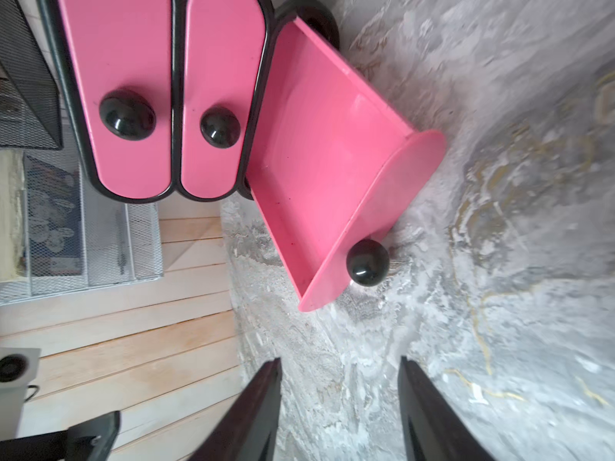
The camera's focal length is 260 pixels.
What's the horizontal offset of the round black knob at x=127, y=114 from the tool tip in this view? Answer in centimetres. Left: 14.4 centimetres
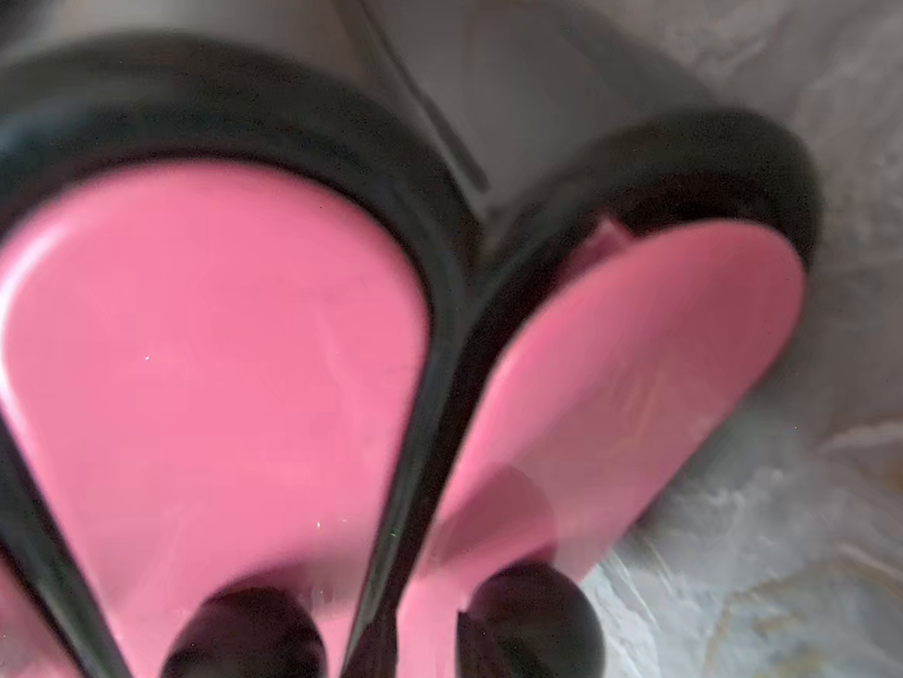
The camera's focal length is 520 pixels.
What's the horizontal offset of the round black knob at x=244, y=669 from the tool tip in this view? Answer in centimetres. Left: 3.2 centimetres
